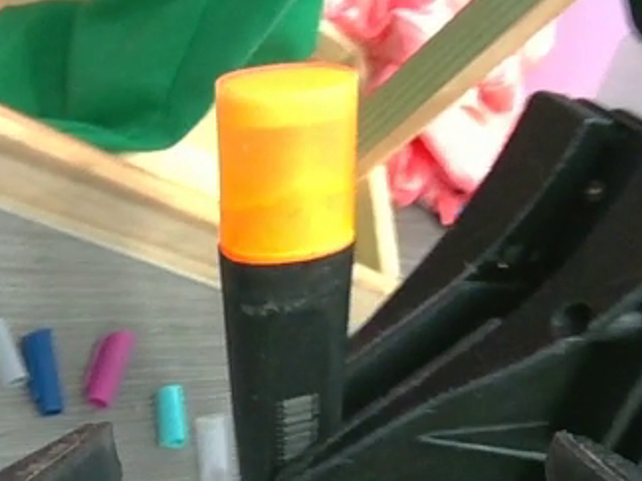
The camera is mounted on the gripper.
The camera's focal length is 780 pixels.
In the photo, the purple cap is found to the left of the gripper.
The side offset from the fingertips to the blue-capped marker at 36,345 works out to 14.0 centimetres to the left.
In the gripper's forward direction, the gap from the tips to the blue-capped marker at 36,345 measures 14.9 centimetres.
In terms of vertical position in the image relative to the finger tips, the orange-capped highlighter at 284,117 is further up.
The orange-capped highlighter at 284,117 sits 12.9 centimetres from the camera.
